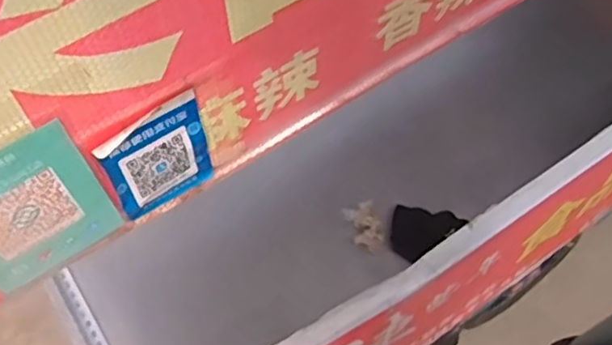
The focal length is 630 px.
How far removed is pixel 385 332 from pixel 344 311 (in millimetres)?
176

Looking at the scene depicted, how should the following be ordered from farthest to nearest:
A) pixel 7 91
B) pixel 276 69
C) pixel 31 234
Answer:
1. pixel 276 69
2. pixel 31 234
3. pixel 7 91

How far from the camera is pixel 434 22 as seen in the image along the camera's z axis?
1.817 feet

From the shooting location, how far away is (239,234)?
154.0 cm

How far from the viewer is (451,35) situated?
1.928 ft

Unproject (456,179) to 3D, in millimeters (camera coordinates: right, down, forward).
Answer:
(333, 16, 1430)

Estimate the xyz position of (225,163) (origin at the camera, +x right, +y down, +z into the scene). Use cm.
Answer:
(-6.7, -0.8, 52.2)

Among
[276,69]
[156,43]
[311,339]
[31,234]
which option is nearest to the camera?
[156,43]

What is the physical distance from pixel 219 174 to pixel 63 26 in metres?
0.217

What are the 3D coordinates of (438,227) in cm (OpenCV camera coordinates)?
(26.2, 10.8, 127.1)

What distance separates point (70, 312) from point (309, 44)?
92.0 cm

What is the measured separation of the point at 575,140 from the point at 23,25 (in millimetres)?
1449

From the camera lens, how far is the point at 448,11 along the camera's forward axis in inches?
22.09

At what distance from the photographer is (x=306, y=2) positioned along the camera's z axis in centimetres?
44.0

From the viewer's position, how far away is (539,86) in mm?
1471

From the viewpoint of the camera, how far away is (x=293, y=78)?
1.616 feet

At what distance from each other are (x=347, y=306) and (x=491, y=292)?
64.3 cm

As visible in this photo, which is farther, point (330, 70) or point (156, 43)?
point (330, 70)

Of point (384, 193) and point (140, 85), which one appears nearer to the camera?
point (140, 85)

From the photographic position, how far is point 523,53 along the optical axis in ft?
4.634

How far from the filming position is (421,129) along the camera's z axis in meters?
1.401

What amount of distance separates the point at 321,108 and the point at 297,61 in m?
0.072

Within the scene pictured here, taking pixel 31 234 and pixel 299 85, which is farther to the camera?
pixel 299 85
